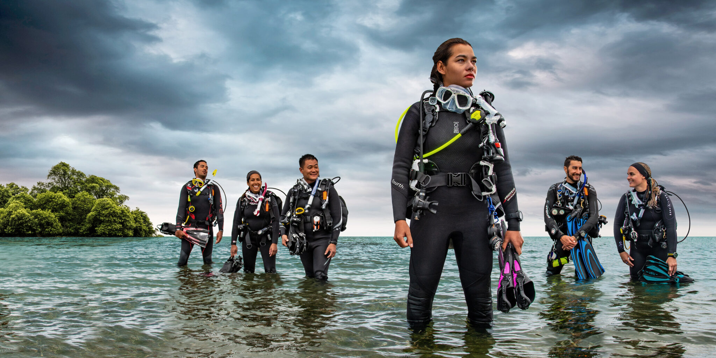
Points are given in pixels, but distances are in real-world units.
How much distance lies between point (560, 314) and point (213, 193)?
8.05 m

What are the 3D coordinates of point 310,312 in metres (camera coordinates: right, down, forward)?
(-0.62, 1.74, 5.46)

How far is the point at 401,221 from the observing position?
339 centimetres

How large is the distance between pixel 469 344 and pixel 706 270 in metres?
12.9

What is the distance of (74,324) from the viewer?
480cm

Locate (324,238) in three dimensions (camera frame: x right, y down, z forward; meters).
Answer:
(-0.59, 1.05, 7.44)

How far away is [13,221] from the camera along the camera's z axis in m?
53.1

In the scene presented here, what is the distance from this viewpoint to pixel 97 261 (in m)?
14.7

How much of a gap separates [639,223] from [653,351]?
4.80 meters

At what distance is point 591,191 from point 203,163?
8676mm

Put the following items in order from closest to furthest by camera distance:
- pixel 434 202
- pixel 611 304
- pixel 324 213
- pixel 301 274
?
1. pixel 434 202
2. pixel 611 304
3. pixel 324 213
4. pixel 301 274

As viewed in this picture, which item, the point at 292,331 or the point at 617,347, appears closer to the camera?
the point at 617,347

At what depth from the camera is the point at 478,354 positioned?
3459 millimetres

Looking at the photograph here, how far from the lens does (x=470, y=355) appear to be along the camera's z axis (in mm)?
3434

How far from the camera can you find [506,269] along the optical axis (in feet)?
11.6

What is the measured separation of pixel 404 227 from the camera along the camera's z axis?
336cm

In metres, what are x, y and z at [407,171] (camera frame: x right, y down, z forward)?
(0.41, -0.06, 3.54)

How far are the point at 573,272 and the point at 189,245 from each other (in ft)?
32.0

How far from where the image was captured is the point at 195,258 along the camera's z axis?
16203mm

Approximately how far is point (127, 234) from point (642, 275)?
66.1m

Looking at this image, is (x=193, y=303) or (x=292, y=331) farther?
(x=193, y=303)

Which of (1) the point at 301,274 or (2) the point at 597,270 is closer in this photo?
(2) the point at 597,270

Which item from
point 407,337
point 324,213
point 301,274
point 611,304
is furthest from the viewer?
point 301,274
